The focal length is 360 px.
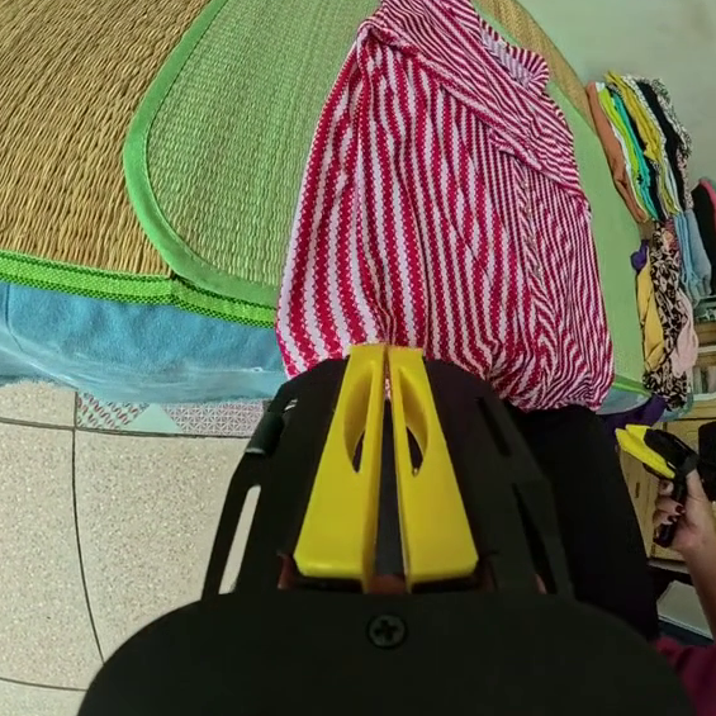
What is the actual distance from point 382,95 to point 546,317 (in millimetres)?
300

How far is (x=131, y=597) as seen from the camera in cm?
53.2

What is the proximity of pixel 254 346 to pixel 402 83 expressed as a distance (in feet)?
1.001

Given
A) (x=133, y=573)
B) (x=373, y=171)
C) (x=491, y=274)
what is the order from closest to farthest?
(x=373, y=171) → (x=491, y=274) → (x=133, y=573)

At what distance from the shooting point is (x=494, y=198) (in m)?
0.372

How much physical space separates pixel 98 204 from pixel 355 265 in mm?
168

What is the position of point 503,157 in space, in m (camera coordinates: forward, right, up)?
(0.401, 0.187, 0.265)

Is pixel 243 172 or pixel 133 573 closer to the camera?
pixel 243 172

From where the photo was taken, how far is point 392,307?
0.256 metres

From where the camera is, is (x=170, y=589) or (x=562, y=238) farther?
(x=170, y=589)

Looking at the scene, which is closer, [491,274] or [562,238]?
[491,274]

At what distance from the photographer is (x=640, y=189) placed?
2.360ft

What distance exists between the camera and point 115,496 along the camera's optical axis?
553 mm

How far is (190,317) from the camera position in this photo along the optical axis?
0.647 ft

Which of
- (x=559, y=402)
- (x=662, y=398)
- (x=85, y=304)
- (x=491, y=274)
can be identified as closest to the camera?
(x=85, y=304)

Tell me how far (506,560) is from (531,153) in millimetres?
513

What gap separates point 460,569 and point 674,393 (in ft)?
3.135

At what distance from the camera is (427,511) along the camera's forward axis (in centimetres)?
7.0

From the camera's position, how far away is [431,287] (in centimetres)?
28.7

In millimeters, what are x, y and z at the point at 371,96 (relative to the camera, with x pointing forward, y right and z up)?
(277, 8, 239)

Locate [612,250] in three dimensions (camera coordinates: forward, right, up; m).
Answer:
(0.631, 0.551, 0.239)

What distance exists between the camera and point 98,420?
554 millimetres

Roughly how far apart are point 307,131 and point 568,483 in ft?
1.469
